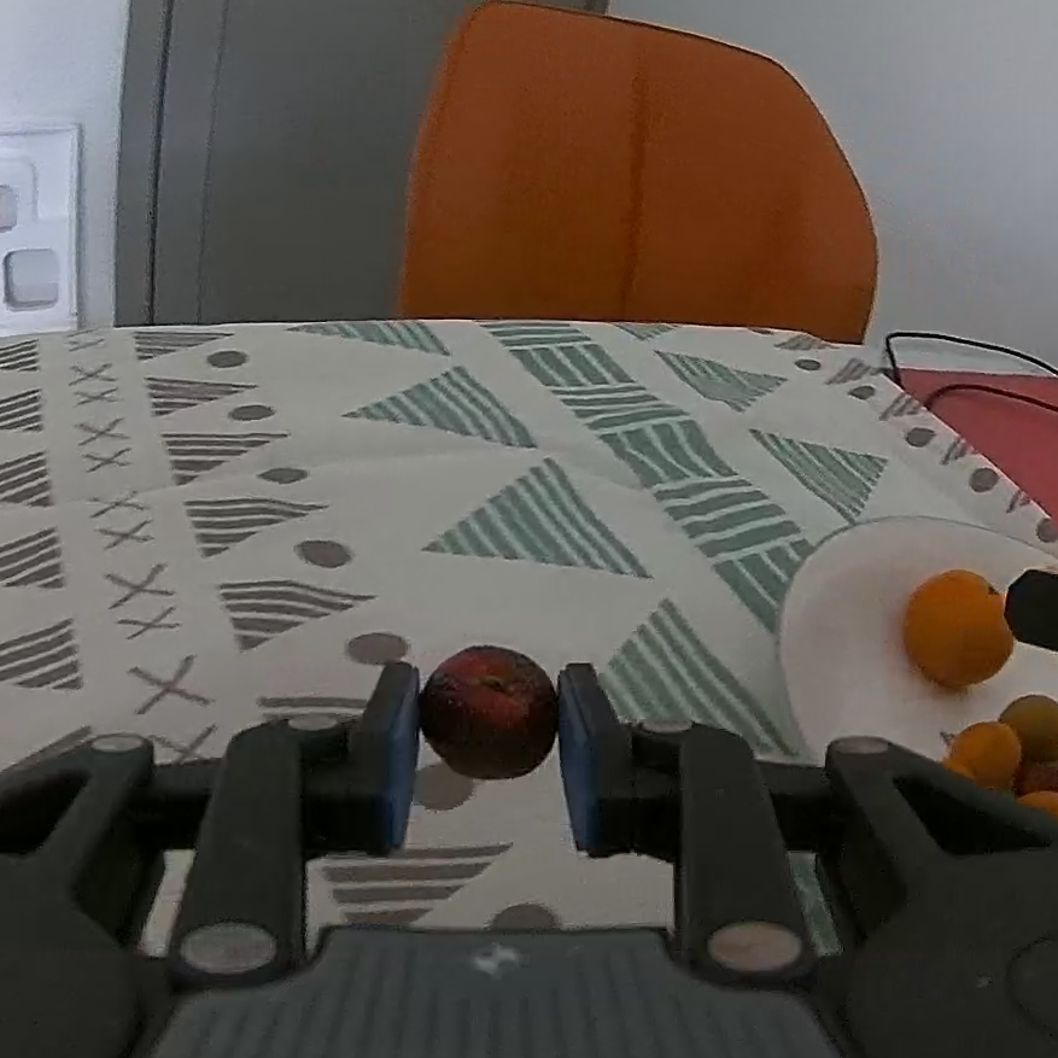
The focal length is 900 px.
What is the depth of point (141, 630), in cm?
24.6
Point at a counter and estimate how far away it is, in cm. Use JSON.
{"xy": [45, 514], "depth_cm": 28.1}
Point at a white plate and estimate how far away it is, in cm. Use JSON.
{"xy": [846, 586], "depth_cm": 28.4}
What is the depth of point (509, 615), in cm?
28.6
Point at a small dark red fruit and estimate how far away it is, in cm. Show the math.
Location: (490, 712)
Edges: (489, 646), (489, 779)
Size in the image = 779 − 646 = 133 px
True size ≈ 2.1 cm
Depth = focal length × true size / size in the image = 900 × 2.1 / 133 = 14.2 cm
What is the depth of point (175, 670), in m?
0.235
